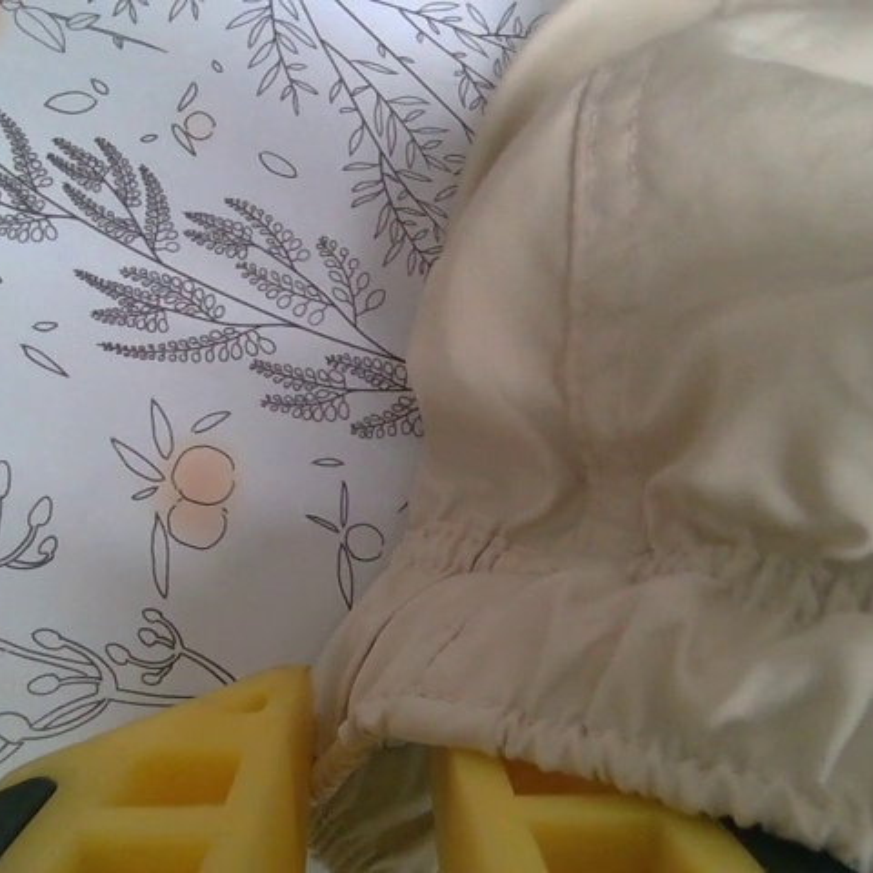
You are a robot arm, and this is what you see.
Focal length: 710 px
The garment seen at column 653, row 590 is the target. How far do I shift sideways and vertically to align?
right 0.031 meters, up 0.023 meters
